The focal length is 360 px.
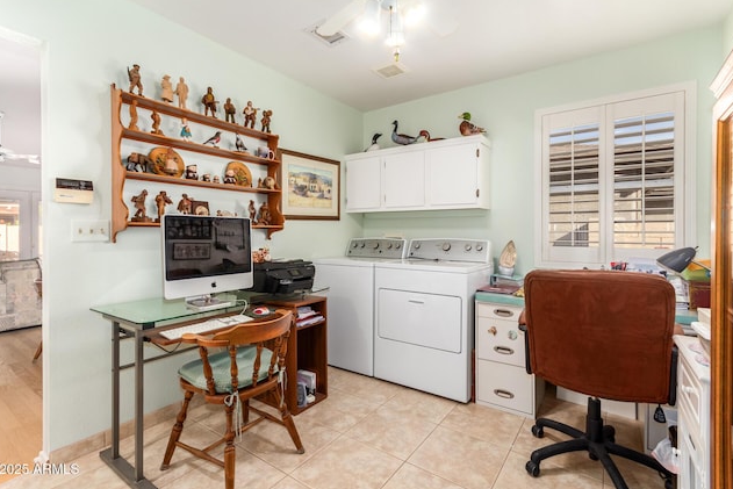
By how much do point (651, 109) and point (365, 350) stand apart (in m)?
2.66

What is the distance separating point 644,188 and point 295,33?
101 inches

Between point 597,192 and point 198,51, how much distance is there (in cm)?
294

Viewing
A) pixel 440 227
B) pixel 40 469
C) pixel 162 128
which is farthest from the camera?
pixel 440 227

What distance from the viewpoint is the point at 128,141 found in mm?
2081

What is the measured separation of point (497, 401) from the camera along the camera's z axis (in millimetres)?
2419

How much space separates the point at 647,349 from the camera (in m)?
1.48

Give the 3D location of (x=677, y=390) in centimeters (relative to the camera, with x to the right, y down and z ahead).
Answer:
(130, 61, 151)

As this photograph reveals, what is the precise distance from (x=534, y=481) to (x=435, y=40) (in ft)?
8.59

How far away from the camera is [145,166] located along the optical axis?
2.12 metres

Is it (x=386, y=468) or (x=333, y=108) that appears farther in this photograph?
(x=333, y=108)

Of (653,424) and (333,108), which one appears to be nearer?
(653,424)

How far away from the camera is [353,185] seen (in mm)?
3606

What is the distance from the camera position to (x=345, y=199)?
3.68 m

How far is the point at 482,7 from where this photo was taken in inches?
81.7

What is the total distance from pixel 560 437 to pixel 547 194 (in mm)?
1690

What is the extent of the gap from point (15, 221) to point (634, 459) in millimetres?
7567

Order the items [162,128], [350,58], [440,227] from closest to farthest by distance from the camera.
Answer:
[162,128] < [350,58] < [440,227]

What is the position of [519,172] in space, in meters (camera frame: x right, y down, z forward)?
(1.25, -0.59, 2.94)

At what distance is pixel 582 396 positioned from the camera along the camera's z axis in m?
2.49

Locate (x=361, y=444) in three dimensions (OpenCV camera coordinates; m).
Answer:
(-0.03, 1.11, 2.03)

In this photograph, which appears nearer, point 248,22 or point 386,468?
point 386,468

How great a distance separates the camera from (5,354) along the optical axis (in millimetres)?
3479
